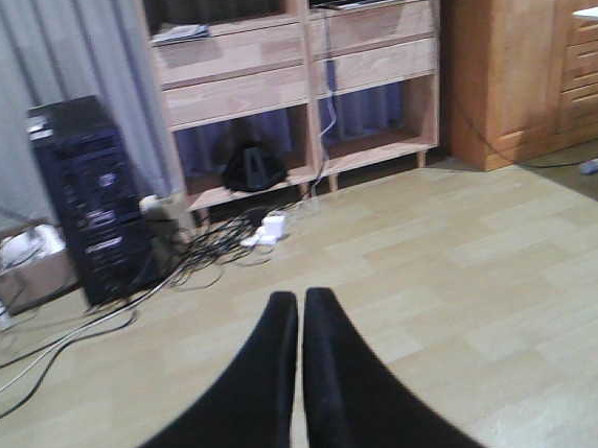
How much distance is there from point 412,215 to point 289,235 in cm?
49.3

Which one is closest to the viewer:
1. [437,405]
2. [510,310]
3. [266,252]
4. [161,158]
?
[437,405]

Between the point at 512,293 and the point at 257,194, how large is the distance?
3.776ft

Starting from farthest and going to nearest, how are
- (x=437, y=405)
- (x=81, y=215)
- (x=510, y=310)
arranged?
1. (x=81, y=215)
2. (x=510, y=310)
3. (x=437, y=405)

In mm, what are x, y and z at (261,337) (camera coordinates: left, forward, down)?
(7, 95, 20)

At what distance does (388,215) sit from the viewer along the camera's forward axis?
2065 mm

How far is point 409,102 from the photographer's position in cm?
247.2

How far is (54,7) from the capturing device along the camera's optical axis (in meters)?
1.982

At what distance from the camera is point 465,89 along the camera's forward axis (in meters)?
2.243

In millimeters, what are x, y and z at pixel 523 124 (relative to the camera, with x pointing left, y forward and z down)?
(-981, 2262, -436)

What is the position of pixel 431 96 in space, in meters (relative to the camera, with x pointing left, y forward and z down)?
(-0.589, 2.288, -0.569)

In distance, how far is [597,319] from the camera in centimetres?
142.7

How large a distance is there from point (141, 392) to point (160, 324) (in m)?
0.275

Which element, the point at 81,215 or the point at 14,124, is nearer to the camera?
the point at 81,215

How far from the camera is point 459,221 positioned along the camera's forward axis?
1.959 m

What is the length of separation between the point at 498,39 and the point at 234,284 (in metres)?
1.397

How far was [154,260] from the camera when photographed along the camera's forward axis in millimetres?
1780

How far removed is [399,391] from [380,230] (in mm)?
1920

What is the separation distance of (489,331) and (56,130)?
4.587ft

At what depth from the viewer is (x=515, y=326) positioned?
143.7 cm

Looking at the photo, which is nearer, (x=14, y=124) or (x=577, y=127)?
(x=14, y=124)

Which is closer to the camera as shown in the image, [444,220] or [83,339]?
[83,339]

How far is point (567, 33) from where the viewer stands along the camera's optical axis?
84.40 inches
